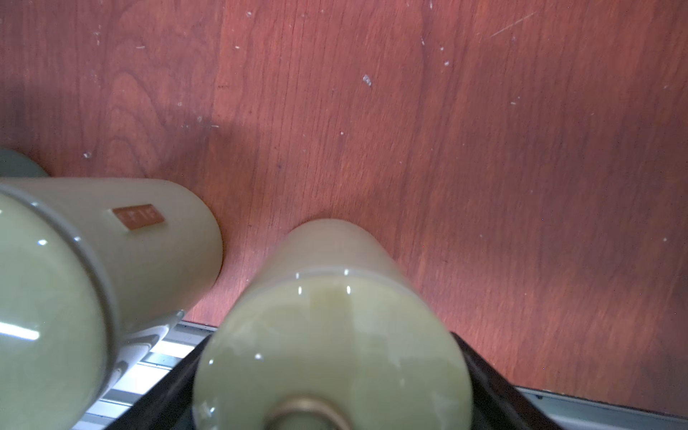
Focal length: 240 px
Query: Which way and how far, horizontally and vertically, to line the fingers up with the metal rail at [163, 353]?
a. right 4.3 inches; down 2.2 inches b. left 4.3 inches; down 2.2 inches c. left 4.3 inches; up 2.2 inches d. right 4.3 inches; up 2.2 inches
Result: b. left 4.3 inches; down 2.2 inches
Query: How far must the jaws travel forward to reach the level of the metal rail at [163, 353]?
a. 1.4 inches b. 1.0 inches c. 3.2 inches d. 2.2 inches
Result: a. 1.4 inches
